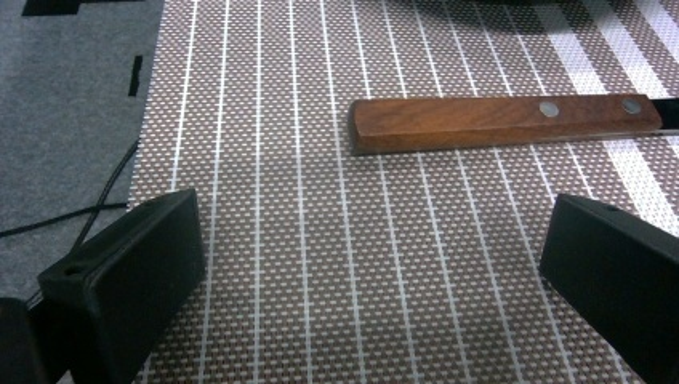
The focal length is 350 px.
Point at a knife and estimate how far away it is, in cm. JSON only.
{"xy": [505, 122], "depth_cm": 10.4}
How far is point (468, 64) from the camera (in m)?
0.129
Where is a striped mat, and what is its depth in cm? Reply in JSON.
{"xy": [321, 240], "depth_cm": 9.8}
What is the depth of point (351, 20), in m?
0.138
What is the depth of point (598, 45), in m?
0.136
